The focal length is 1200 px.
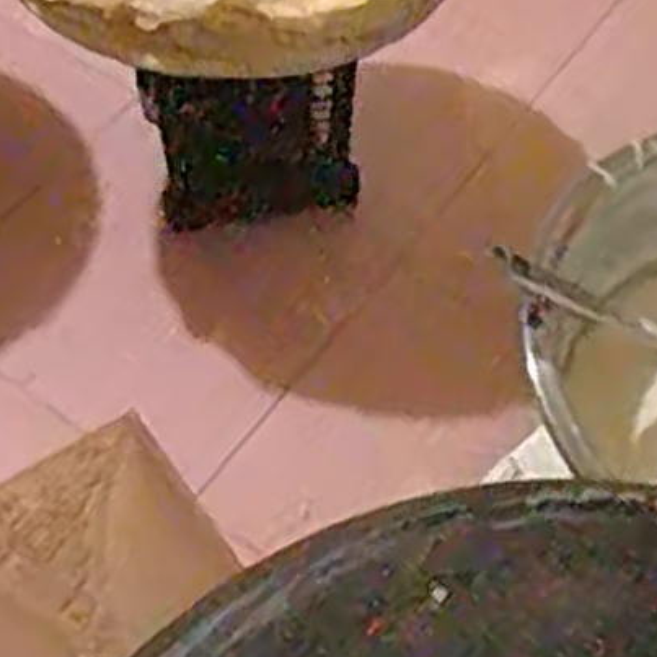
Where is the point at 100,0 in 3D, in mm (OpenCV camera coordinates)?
(-235, -337, 1225)

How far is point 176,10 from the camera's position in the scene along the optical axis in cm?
120.5

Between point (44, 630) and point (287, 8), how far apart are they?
2.478ft

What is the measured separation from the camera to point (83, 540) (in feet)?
4.887

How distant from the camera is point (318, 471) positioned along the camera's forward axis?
156.6 cm

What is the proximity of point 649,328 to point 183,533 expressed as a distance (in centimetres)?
76.3

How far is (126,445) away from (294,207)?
445mm

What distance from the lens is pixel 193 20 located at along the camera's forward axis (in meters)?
1.213

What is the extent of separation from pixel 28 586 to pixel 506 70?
1.370 metres

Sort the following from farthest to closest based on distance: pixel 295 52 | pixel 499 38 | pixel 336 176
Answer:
pixel 499 38 > pixel 336 176 > pixel 295 52

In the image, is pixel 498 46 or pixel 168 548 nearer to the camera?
pixel 168 548

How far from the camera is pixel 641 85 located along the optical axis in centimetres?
218.8

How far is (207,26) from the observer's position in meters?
1.214

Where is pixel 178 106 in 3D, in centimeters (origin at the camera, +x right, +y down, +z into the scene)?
(-22.3, -33.0, 177.9)

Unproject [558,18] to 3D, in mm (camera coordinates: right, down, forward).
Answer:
(438, -589, 2243)

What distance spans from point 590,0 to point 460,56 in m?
0.276

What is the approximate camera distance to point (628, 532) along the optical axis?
1.818ft

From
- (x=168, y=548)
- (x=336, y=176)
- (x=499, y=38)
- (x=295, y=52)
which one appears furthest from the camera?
(x=499, y=38)

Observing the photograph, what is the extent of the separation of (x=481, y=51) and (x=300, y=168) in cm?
70.9

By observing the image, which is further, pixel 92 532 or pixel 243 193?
pixel 243 193

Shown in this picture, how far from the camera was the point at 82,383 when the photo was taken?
1620 millimetres

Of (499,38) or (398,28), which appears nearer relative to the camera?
(398,28)

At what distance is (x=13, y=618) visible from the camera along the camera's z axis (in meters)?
1.423
